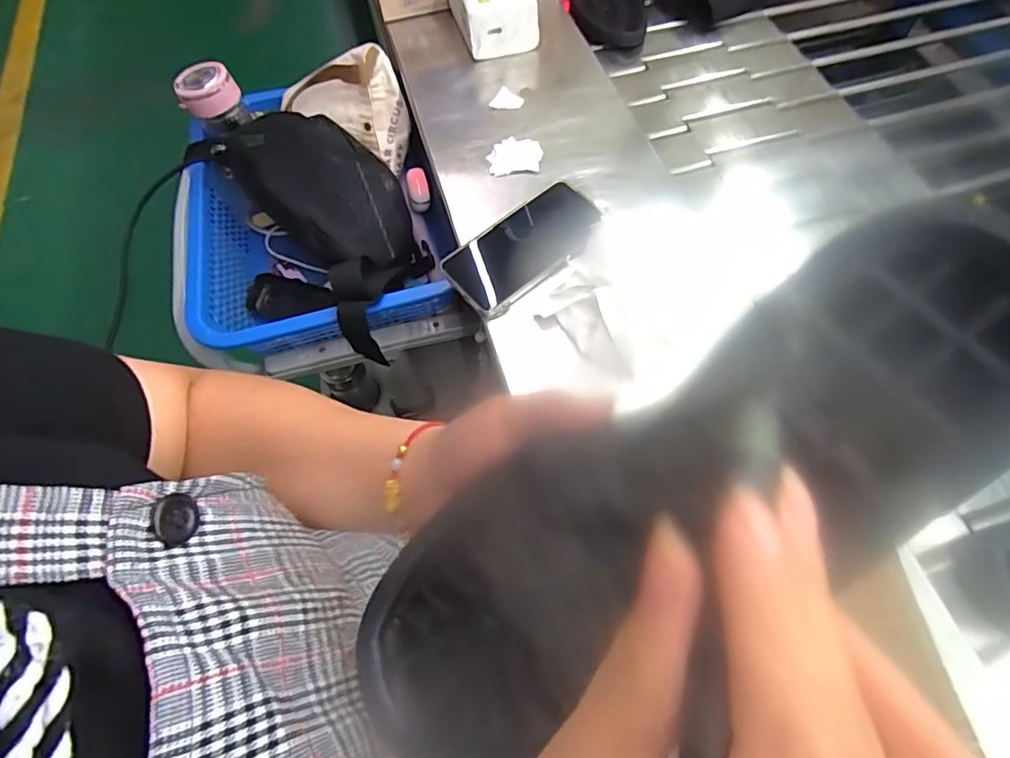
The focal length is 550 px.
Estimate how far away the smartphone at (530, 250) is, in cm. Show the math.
Opposite edges: (460, 295), (593, 202)
Real size parallel to the image plane: about 16.1 cm
Apparent size = sqrt((593 - 460)^2 + (295 - 202)^2) = 162 px
Distance = focal length * real size / apparent size = 550 * 16.1 / 162 = 54.7 cm
